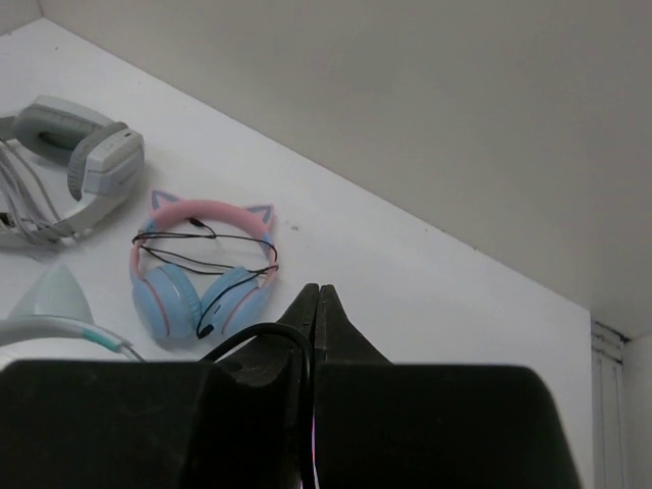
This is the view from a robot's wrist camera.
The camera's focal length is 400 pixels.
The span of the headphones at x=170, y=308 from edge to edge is 0.166 m.
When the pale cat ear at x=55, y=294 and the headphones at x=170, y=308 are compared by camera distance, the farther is the headphones.
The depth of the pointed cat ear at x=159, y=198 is 0.535 m.
